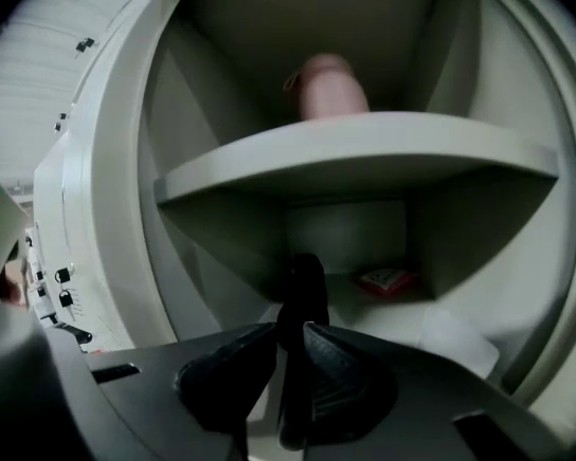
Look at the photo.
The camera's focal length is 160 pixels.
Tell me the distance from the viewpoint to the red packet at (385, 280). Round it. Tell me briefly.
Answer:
Maybe 0.31 metres.
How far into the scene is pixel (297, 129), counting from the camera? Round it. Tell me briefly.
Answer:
Estimated at 0.07 metres.
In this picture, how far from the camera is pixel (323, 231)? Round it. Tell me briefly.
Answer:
Maybe 0.42 metres.
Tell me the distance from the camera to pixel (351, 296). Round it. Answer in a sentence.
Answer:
It's 0.31 metres away.
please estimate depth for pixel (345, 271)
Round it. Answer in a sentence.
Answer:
It's about 0.43 metres away.
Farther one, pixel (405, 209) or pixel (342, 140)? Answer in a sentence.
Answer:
My answer is pixel (405, 209).
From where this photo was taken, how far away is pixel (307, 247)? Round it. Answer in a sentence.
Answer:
It's roughly 0.44 metres from the lens.
